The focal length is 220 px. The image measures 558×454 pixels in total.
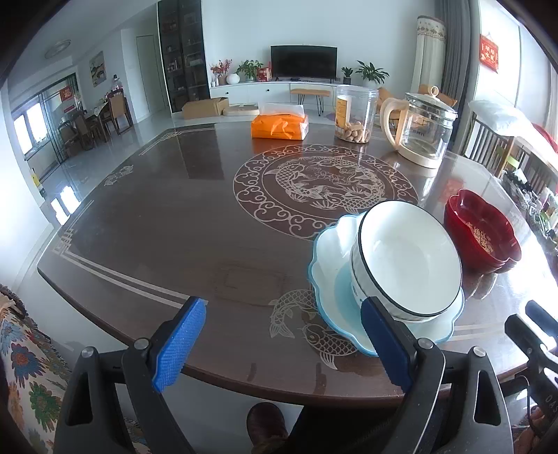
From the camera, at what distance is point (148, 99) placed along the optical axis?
3.006 m

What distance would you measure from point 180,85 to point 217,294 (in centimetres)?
358.8

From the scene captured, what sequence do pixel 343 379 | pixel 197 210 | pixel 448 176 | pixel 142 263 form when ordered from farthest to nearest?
pixel 448 176 > pixel 197 210 > pixel 142 263 > pixel 343 379

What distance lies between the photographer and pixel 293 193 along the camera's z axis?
1.177 feet

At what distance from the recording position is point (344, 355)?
185mm

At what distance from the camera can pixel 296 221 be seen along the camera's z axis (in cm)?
31.3

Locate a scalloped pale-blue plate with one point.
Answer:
(328, 276)

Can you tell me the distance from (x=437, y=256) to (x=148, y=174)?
586 millimetres

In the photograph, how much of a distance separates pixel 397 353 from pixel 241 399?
0.823 metres

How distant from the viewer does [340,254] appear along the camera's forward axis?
245mm

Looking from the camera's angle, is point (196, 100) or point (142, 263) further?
point (196, 100)

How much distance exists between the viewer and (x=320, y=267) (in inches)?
8.18

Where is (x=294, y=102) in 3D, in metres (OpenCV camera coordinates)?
(0.163, -1.813, 2.412)

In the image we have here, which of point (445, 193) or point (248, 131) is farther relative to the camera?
point (248, 131)

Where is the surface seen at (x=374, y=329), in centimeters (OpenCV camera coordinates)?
(4.4, 4.3, 9.0)

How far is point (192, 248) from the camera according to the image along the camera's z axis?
0.928ft

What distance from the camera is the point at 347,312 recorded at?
0.679 feet

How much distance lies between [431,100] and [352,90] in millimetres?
209
